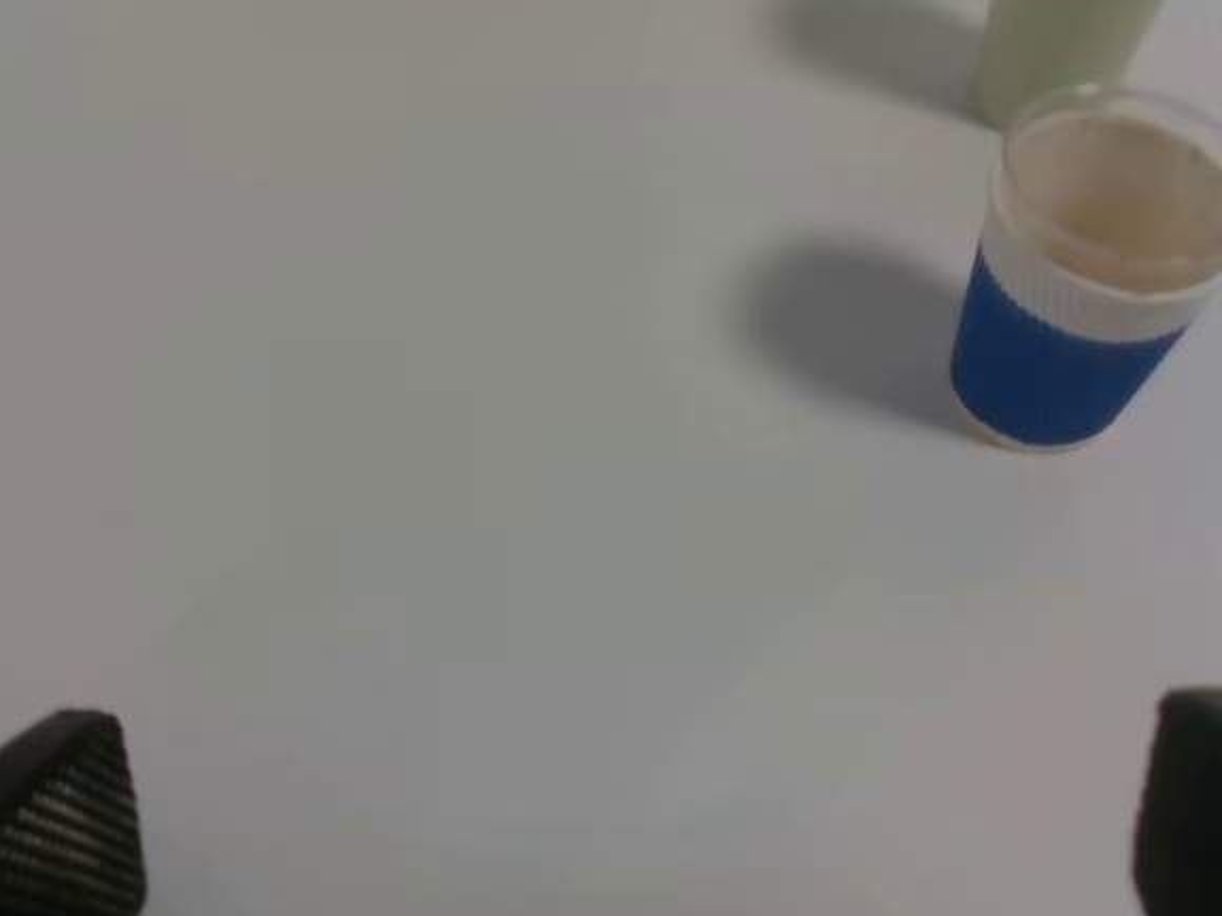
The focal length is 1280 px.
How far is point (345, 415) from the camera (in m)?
0.422
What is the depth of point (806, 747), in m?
0.359
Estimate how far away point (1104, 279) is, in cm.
33.8
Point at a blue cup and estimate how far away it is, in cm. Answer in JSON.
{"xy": [1097, 268], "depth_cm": 33.7}
